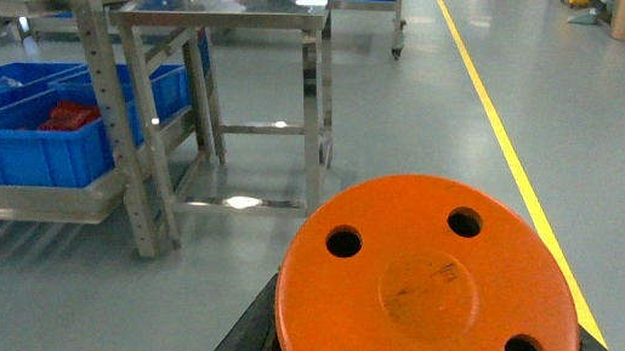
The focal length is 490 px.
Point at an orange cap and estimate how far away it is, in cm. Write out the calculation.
Pixel: (425, 310)
Opposite edges: (277, 315), (575, 315)
Apparent size = 575 - 277 = 298 px
Actual size: about 4.3 cm
Distance from the camera = focal length * actual size / apparent size = 490 * 4.3 / 298 = 7.1 cm
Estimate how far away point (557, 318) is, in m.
0.068
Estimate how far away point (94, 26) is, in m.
1.153
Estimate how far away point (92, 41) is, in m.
1.173
